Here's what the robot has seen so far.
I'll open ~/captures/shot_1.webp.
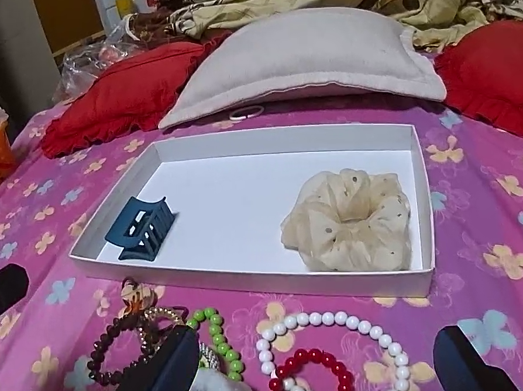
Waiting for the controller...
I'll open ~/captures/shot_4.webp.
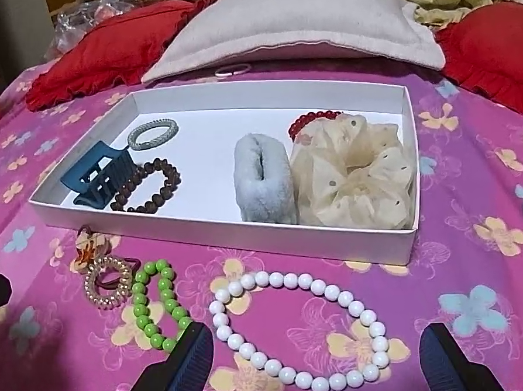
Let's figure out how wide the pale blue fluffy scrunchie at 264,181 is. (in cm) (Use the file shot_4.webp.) 3.6
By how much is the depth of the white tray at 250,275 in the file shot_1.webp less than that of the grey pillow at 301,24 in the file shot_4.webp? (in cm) 14.7
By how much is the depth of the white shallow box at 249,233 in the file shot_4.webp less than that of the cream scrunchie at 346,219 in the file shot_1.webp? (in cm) 6.3
